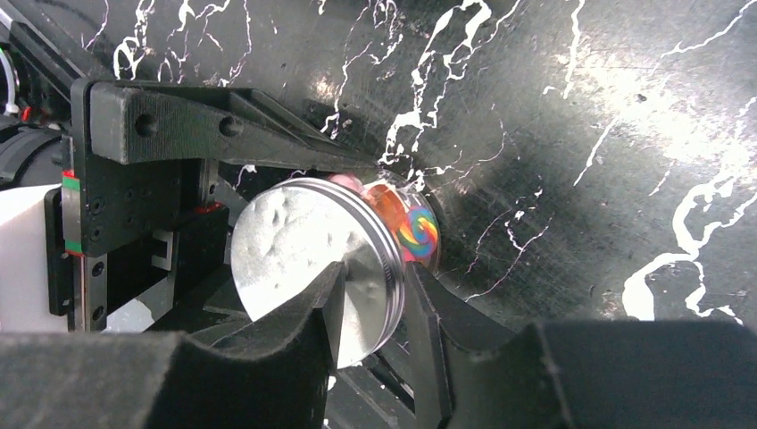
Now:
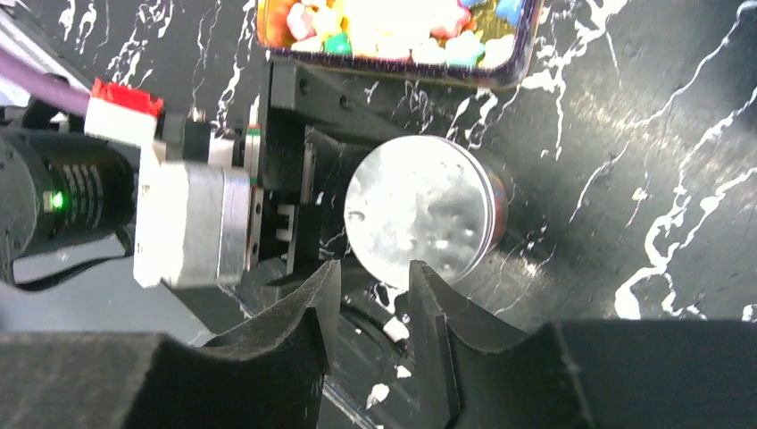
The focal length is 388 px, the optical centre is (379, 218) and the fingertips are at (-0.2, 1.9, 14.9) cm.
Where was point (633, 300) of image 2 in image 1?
[648, 294]
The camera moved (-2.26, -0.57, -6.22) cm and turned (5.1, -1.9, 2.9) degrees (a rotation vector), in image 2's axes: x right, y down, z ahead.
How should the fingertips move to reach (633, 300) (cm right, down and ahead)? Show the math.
Match in image 1: (648, 294)
Lens distortion: small
With the camera's turn undone = (648, 294) rotated by (-5.1, 1.9, -2.9) degrees = (678, 318)
Parallax in x = 678 - 633 = 45 px
Pixels from centre = 678 - 379 = 299 px
Depth = (focal length × move right - pixels from centre × move ahead) / parallax = (388 × (-2.26) - 299 × (-6.22)) / 45 = (-876.88 - (-1859.78)) / 45 = 982.9 / 45 = 21.8 cm
Right of the camera ≈ 14.5 cm
Down from the camera ≈ 4.7 cm
Offset = (right, down, depth) - fingertips = (14.5, 4.7, 21.8) - (-0.2, 1.9, 14.9) = (14.7, 2.8, 6.9) cm
Between the fingers? no
